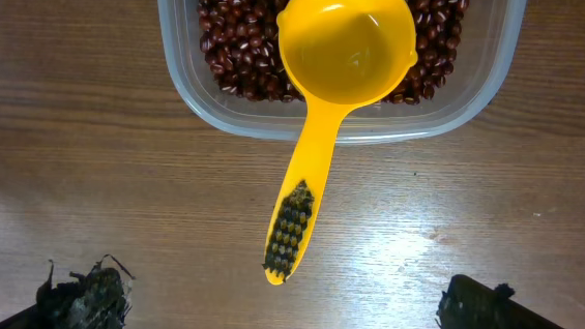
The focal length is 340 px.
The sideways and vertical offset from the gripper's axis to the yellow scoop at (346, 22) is 0.028 m right and 0.067 m up.
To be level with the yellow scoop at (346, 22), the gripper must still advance 0.103 m.
